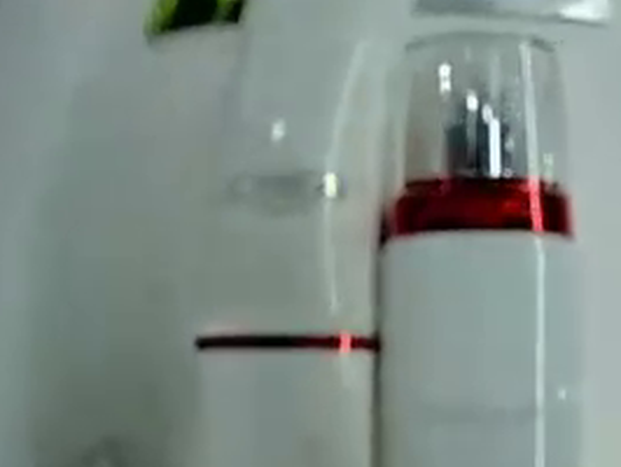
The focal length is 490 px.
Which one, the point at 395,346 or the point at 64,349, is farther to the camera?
the point at 64,349

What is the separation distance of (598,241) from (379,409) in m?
0.077

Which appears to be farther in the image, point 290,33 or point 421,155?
point 290,33

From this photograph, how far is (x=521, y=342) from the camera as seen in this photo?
0.079 metres

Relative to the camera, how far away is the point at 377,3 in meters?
0.134

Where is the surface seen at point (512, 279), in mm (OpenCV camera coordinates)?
(36, 8, 82)

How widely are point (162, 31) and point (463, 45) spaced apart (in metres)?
0.111

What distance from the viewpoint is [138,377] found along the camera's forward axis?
0.131 meters

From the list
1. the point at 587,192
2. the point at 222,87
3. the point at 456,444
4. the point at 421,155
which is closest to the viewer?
the point at 456,444

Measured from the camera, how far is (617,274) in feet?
0.374

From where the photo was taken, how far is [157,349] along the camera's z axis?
0.431 feet

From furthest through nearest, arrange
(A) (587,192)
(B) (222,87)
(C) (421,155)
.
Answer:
(B) (222,87) → (A) (587,192) → (C) (421,155)

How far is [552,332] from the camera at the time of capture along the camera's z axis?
0.079 m

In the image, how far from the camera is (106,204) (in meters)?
0.146

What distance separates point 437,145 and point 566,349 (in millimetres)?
48

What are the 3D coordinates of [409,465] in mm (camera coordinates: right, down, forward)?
(17, 42, 81)

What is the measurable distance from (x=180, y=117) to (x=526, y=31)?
0.361ft

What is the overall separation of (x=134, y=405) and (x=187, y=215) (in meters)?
0.055

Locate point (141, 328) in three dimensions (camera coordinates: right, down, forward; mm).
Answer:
(-50, 24, 134)

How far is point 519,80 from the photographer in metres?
0.095

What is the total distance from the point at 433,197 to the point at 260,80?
0.062m

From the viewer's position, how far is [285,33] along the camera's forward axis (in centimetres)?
13.2

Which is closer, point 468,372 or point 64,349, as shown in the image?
point 468,372
